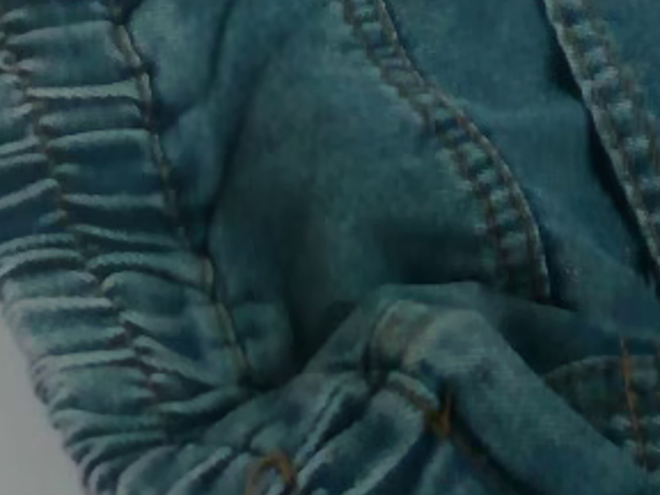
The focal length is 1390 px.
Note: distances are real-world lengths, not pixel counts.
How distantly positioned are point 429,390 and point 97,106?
9.5 centimetres

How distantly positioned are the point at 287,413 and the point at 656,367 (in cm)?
7.2

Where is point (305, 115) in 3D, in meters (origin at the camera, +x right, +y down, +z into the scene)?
(-0.005, -0.027, 0.283)

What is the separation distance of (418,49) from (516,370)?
0.078 metres

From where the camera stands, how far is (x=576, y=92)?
29.3cm

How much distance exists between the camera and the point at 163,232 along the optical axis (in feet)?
0.933

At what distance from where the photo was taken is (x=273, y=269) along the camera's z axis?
27.8 cm

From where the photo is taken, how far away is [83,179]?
0.938ft

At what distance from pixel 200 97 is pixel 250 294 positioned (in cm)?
4.4

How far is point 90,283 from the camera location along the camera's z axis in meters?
0.280

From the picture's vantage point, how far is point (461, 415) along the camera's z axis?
25.0 centimetres

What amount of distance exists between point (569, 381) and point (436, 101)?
0.063 metres

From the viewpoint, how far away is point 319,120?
28.2cm

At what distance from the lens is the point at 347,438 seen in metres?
0.249

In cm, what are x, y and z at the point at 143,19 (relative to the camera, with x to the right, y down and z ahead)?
(-3.9, -4.8, 29.3)

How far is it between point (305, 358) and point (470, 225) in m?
0.041

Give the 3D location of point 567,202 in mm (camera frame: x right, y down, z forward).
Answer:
(48, -9, 282)

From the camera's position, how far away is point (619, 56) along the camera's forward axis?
29.3 centimetres
